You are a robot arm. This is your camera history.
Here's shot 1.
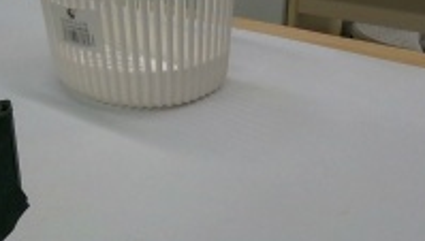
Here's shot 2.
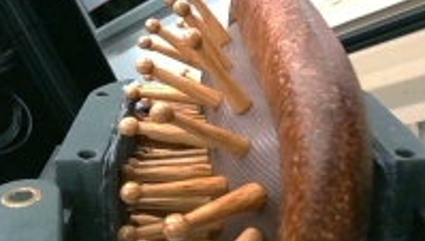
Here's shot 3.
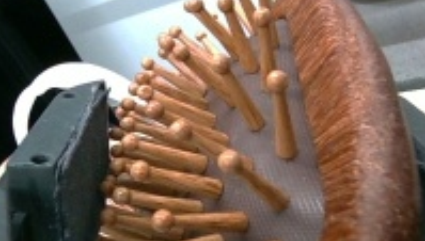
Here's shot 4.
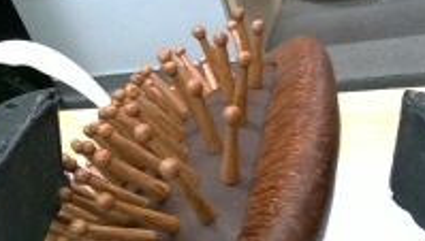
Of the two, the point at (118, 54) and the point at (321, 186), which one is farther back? The point at (118, 54)
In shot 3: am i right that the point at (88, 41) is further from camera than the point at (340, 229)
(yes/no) Yes
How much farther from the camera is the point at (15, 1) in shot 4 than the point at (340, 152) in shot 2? 153.0 cm
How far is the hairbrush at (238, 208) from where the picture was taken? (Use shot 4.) 7.2 cm
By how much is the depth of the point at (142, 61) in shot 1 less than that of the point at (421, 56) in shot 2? 95.0 cm
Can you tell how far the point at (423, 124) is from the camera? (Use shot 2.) 195.2 cm
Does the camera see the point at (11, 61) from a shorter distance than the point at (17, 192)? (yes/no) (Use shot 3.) No
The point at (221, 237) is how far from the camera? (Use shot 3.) 9.3 cm
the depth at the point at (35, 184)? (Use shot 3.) 7.8 cm
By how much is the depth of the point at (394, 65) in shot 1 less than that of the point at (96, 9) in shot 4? 112.3 cm
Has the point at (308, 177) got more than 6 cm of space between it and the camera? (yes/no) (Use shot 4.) Yes
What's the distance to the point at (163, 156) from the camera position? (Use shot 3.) 10.5 cm
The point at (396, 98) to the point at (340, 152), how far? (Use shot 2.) 138.1 cm
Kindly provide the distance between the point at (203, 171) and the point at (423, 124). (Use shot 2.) 204.6 cm
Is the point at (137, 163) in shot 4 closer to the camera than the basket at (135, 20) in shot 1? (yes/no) Yes
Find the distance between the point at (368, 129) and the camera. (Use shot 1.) 31.4 cm
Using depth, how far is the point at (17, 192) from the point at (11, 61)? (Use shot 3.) 144.5 cm
